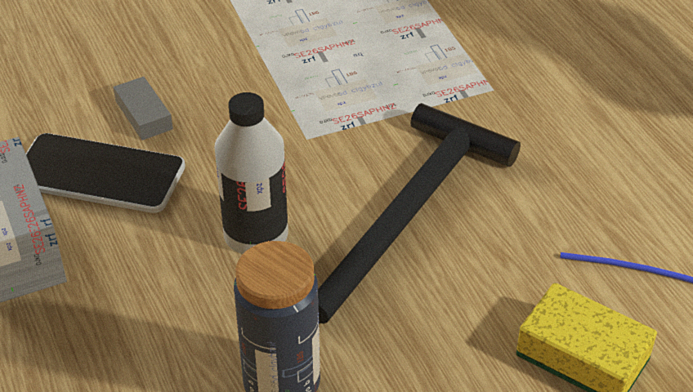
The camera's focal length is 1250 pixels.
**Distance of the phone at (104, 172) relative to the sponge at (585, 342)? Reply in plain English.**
About 0.493 meters.

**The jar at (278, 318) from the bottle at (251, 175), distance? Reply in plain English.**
My estimate is 0.180 meters.

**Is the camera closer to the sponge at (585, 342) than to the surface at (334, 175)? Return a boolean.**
True

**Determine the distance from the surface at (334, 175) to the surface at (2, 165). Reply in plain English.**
Somewhere around 0.315 meters.

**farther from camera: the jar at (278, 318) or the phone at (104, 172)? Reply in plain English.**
I think the phone.

